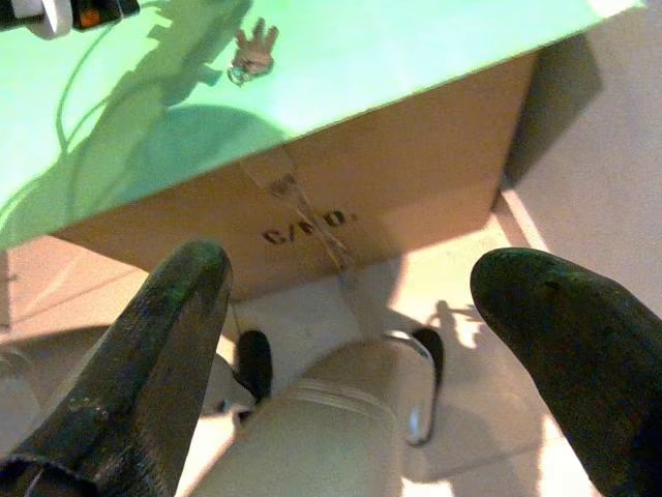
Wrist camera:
Input: Judging from the image, how far is the pale tiled floor at (x=342, y=310) from pixel (x=131, y=141)? Answer in millimetres.
Output: The distance is about 528 mm.
Input: How far are pixel (x=446, y=81) and the brown cardboard box at (x=342, y=223) from each other? Answer in millimetres.
Output: It comes to 293 mm.
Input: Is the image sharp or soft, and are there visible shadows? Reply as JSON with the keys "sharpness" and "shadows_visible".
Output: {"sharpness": "soft", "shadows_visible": true}
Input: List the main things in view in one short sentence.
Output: There is a green surface with a small hand-shaped item on it, a brown box, a tiled floor, dark shoes and two dark gripper fingers.
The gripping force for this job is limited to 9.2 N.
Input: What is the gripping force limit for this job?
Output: 9.2 N
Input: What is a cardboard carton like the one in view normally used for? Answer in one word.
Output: Packaging
